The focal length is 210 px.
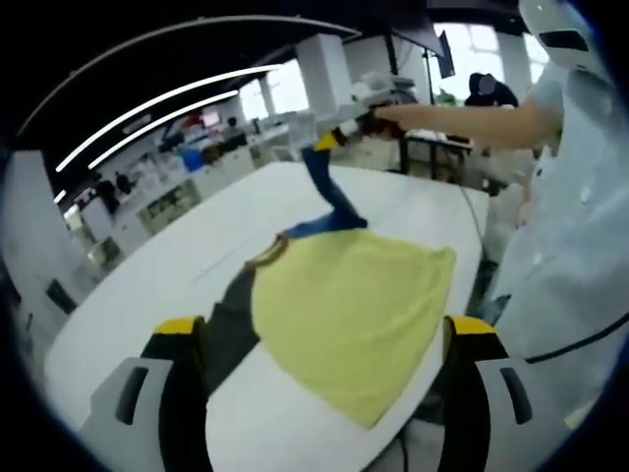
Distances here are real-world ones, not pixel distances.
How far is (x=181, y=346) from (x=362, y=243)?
441 mm

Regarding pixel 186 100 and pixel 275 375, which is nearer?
pixel 275 375

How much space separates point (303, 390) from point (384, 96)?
1.652ft

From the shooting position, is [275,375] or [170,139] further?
[170,139]

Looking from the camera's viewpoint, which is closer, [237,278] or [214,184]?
[237,278]

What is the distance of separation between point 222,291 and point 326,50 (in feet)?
15.010

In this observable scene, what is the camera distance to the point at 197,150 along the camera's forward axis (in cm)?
200.9

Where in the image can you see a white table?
(157, 285)

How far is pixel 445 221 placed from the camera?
473mm

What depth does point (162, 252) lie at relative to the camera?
66.1 cm

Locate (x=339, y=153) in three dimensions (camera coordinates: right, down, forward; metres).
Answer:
(0.306, -1.354, 3.542)

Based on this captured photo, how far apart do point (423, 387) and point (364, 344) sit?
11.9 cm

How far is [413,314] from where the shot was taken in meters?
0.304

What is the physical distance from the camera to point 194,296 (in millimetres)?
441

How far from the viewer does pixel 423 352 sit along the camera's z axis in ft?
0.814

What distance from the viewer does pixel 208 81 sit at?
11.489ft

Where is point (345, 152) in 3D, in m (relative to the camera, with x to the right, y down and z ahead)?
(0.413, -1.380, 3.550)

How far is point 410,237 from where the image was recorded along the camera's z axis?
1.514 ft
